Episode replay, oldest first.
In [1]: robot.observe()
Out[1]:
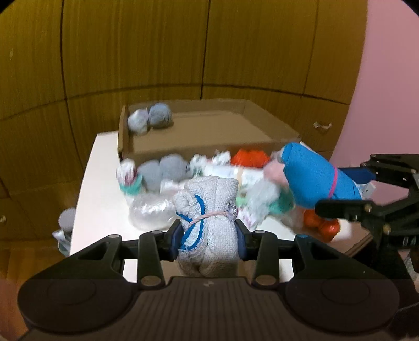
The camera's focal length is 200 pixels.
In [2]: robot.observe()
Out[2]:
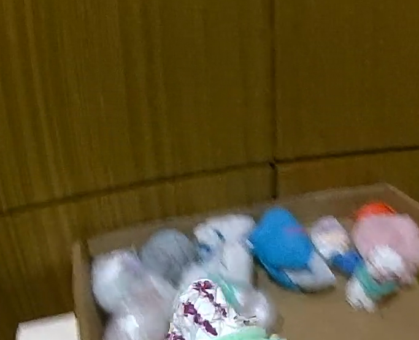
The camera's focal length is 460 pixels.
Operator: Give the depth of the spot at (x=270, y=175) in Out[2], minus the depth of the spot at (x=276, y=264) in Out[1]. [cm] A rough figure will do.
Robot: 34 cm
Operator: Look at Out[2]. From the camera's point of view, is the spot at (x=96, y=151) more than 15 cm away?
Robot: Yes
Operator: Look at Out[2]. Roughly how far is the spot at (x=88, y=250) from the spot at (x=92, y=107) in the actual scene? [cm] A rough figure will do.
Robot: 12 cm
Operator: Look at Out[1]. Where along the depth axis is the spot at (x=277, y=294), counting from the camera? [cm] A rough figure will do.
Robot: 5 cm
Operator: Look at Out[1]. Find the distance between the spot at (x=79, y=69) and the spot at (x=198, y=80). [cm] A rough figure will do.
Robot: 32 cm
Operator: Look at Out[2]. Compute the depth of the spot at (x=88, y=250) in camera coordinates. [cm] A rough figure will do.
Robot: 38 cm
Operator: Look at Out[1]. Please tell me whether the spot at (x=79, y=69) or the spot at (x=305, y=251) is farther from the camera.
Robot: The spot at (x=79, y=69)
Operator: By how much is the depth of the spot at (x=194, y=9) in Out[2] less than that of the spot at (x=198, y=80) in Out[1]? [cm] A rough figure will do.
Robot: 10 cm
